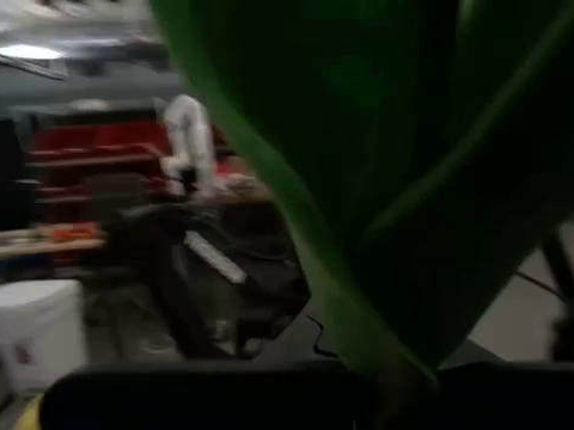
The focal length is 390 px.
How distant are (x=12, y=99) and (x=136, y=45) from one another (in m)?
1.252

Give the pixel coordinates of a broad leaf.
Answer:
[419,155]

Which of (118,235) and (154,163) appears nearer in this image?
(118,235)

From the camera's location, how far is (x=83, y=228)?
2715 millimetres

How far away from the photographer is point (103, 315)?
3.075m

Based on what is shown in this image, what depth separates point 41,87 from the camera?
154.38 inches

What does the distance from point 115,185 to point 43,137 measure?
2.525ft

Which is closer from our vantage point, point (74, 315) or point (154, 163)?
point (74, 315)

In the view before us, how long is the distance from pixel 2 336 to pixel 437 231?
2.516 meters

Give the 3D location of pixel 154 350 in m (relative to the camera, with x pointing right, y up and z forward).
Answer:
(-0.838, -0.870, 2.553)

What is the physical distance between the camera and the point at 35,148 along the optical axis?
10.942ft

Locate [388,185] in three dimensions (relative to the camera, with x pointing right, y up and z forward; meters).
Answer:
(0.018, 0.005, 0.067)

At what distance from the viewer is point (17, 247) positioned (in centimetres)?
249.7

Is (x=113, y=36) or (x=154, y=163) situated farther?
(x=113, y=36)

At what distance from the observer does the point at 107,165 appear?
11.047ft

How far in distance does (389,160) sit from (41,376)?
8.441ft

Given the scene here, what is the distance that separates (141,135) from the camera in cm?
336.6

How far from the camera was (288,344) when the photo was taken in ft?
0.211
